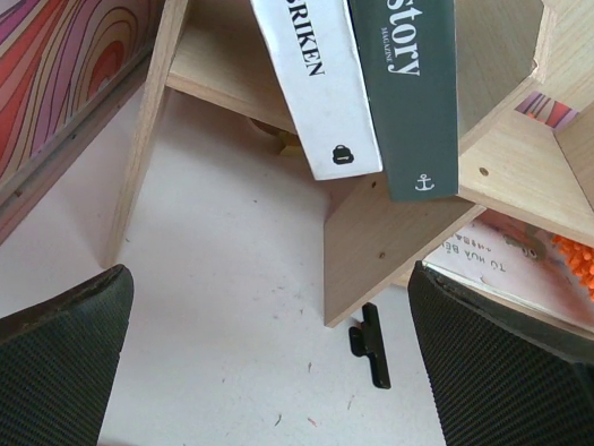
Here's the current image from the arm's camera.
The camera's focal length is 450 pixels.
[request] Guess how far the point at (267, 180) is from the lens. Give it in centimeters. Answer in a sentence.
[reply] The distance from the camera to the point at (267, 180) is 60.2 cm.
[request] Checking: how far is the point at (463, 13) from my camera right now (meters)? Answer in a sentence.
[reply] The camera sees the point at (463, 13) at a depth of 0.327 m.
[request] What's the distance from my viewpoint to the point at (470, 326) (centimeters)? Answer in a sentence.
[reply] The camera sees the point at (470, 326) at a depth of 10.5 cm.
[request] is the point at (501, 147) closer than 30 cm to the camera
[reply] nope
